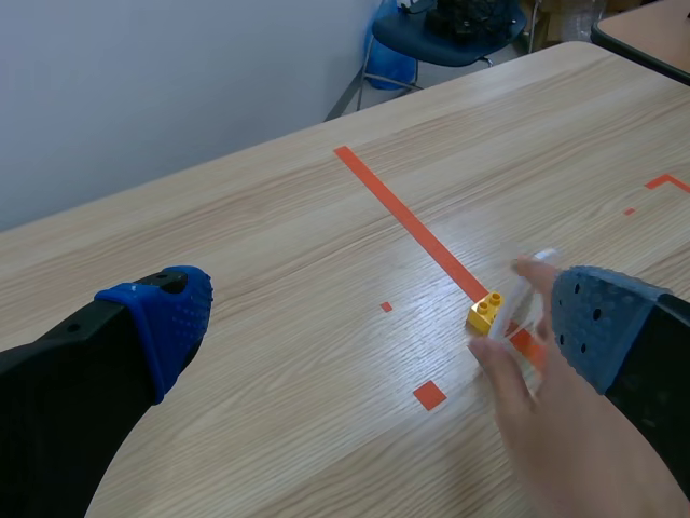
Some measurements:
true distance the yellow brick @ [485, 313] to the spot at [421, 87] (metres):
1.927
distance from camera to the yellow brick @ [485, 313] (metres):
0.376
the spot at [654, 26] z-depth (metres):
0.766
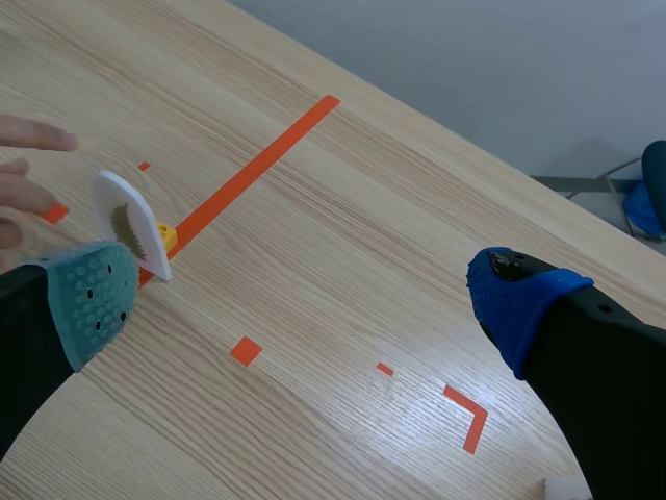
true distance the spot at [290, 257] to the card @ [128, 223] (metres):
0.147
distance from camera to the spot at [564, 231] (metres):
0.493
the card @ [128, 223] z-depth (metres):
0.292
